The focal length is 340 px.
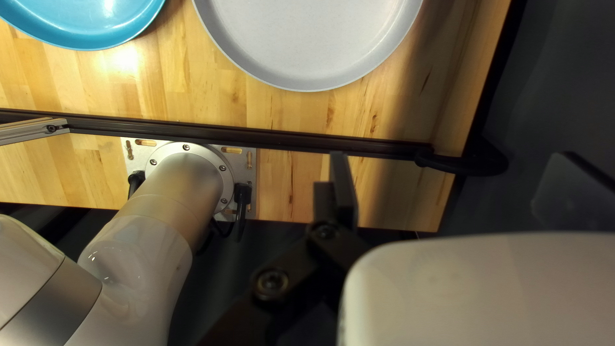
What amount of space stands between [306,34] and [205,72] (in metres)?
0.13

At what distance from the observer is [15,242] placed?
224mm

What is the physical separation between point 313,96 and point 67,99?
322 mm

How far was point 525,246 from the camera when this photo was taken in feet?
0.25

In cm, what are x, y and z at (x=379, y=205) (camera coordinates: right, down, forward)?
(11.4, 5.2, 51.5)

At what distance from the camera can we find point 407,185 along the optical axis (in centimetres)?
49.7

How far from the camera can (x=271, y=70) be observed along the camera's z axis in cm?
41.2

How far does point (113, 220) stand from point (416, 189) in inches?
15.40

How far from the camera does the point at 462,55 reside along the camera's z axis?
0.41m

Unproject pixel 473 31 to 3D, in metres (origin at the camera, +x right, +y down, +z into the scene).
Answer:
(0.196, -0.161, 0.392)

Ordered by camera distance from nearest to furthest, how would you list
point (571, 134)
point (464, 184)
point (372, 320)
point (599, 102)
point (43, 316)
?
1. point (372, 320)
2. point (43, 316)
3. point (599, 102)
4. point (571, 134)
5. point (464, 184)

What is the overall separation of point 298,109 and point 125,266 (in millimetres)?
264

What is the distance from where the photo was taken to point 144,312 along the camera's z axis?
0.27 m

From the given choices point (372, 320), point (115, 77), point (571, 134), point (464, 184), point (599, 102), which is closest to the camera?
point (372, 320)

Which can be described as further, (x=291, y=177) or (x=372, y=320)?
(x=291, y=177)

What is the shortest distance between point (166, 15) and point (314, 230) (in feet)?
1.26

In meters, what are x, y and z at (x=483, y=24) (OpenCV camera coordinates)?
(0.206, -0.167, 0.388)

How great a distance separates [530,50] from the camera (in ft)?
1.38

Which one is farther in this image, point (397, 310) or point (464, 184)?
point (464, 184)

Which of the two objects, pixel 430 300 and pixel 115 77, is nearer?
pixel 430 300

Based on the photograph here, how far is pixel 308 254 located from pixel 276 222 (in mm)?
468

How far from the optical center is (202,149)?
0.46 m

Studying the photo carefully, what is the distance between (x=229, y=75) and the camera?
1.391 feet
